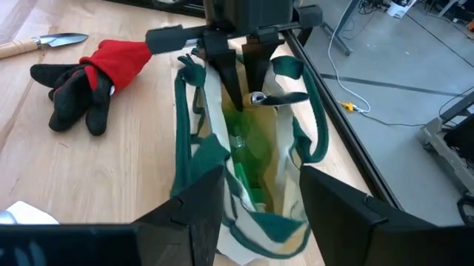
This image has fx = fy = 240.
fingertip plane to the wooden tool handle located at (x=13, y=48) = 27 cm
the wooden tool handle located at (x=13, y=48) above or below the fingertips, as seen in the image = above
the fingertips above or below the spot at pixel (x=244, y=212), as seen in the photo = above
